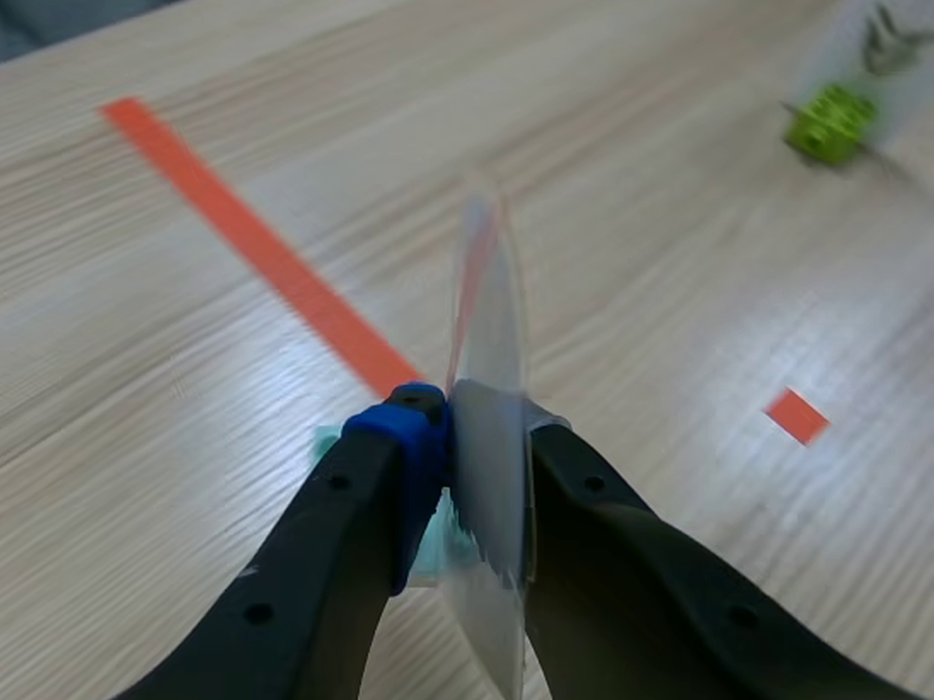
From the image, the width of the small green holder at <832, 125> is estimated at 0.034 m.
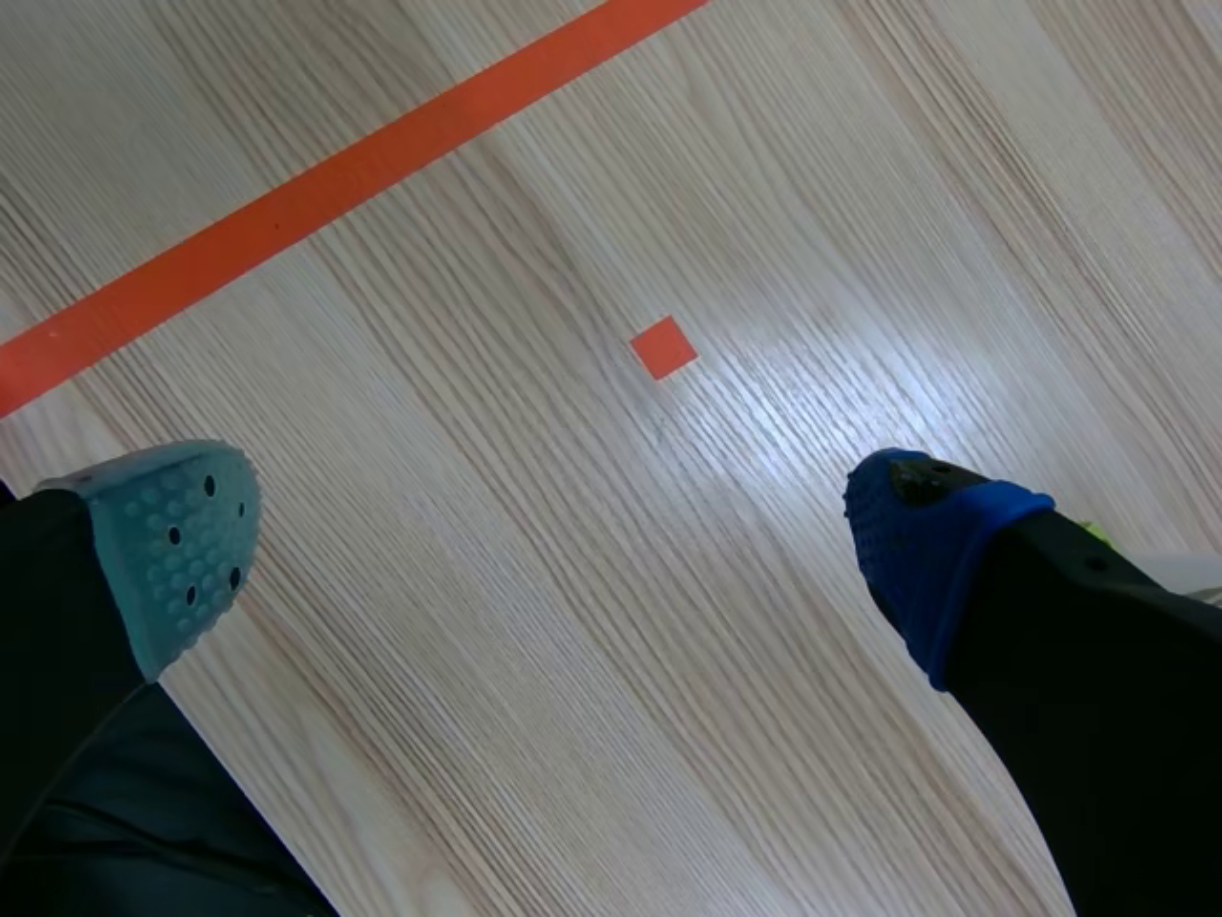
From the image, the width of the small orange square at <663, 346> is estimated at 0.021 m.
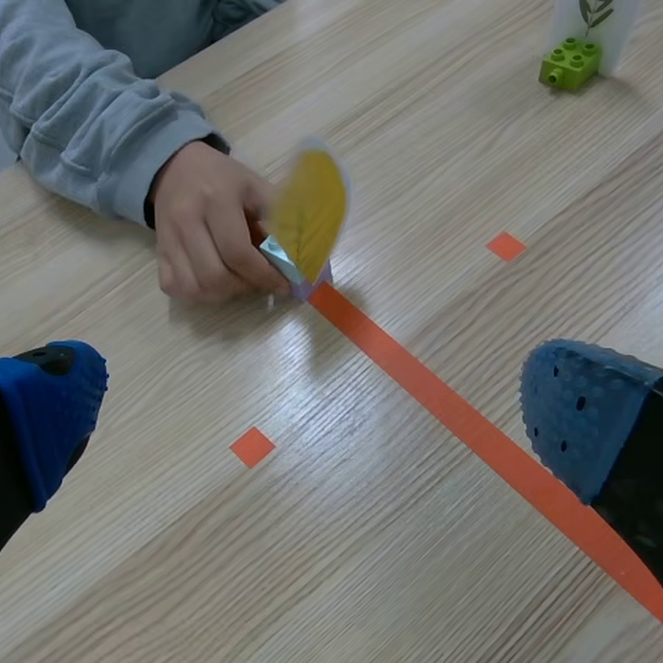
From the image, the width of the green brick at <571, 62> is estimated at 0.043 m.
